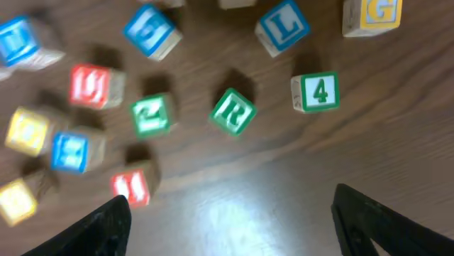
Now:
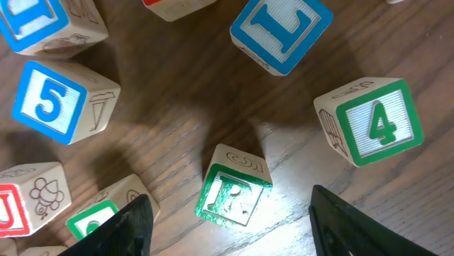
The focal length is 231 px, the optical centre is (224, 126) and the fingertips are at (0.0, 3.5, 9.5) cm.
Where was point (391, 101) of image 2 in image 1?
[328, 80]
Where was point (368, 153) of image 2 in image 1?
[311, 105]
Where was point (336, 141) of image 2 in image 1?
[297, 100]
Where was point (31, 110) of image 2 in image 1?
[134, 32]
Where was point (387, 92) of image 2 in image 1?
[328, 75]
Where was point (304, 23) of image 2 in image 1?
[295, 28]
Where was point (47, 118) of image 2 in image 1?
[141, 39]
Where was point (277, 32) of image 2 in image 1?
[281, 29]
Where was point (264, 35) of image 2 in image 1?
[275, 28]
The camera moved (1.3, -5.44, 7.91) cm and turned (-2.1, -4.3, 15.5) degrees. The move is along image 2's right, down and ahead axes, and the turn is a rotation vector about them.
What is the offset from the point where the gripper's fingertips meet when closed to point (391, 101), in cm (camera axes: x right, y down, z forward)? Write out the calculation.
In image 1: (328, 80)
Lens distortion: small
Corrected for the turn = (328, 80) rotated by (2.1, 4.3, -15.5) degrees = (332, 40)
Shift in y = 40 - 101 = -61 px
Pixels from centre = 40 - 126 = -86 px
Depth = (focal length * move down - pixels from centre * move ahead) / shift = (231 * (-5.44) - (-86) * 7.91) / (-61) = (-1256.64 - (-680.26)) / (-61) = -576.38 / (-61) = 9.4 cm
Right of the camera = (x - centre x) * depth / focal length = (391 - 224) * 9.4 / 231 = 6.8 cm
Down from the camera = (y - centre y) * depth / focal length = (101 - 126) * 9.4 / 231 = -1.0 cm
From the fingertips = (right, down, depth) - fingertips = (6.8, -1.0, 9.4) - (0.0, 3.5, 9.5) = (6.8, -4.5, -0.1) cm
Would closing now pinch that exact spot? no
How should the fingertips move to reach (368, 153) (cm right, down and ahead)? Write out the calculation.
In image 1: (311, 105)
Lens distortion: small
Corrected for the turn = (311, 105) rotated by (2.1, 4.3, -15.5) degrees = (321, 70)
Shift in y = 70 - 153 = -83 px
Pixels from centre = 70 - 126 = -56 px
Depth = (focal length * move down - pixels from centre * move ahead) / shift = (231 * (-5.44) - (-56) * 7.91) / (-83) = (-1256.64 - (-442.96)) / (-83) = -813.68 / (-83) = 9.8 cm
Right of the camera = (x - centre x) * depth / focal length = (368 - 224) * 9.8 / 231 = 6.1 cm
Down from the camera = (y - centre y) * depth / focal length = (153 - 126) * 9.8 / 231 = 1.1 cm
From the fingertips = (right, down, depth) - fingertips = (6.1, 1.1, 9.8) - (0.0, 3.5, 9.5) = (6.1, -2.4, 0.3) cm
Would closing now pinch that exact spot? no
